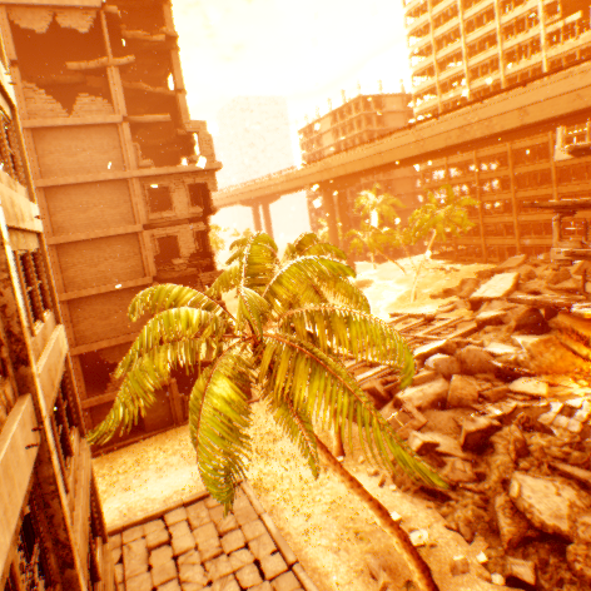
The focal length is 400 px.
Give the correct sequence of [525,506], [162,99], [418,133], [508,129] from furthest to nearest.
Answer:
[418,133], [508,129], [162,99], [525,506]

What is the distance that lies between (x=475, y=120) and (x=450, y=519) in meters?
35.5

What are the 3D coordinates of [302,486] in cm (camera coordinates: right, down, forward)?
(18, 802, 1797)

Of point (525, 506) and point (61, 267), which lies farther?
point (61, 267)

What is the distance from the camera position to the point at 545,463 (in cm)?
1502

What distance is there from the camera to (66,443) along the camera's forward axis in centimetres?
848

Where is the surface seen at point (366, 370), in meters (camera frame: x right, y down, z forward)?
(4.94, 5.21, 30.21)

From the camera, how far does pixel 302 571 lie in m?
13.7

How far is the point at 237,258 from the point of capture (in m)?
18.8

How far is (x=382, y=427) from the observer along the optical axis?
9.00 metres

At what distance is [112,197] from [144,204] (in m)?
1.84

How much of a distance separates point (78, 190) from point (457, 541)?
75.2 feet

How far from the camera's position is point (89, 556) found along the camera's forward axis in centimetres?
887

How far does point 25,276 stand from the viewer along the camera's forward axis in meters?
7.73

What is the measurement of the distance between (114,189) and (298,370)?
17.9 m

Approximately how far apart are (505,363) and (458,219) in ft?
86.8

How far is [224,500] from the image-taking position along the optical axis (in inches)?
347

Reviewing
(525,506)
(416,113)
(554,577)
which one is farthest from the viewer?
(416,113)

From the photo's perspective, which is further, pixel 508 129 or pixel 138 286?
pixel 508 129

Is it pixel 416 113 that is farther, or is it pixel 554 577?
pixel 416 113

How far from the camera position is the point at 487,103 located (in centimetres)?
3674

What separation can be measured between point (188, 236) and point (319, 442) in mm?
15915

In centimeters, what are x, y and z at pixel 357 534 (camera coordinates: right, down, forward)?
(203, 811, 1488)
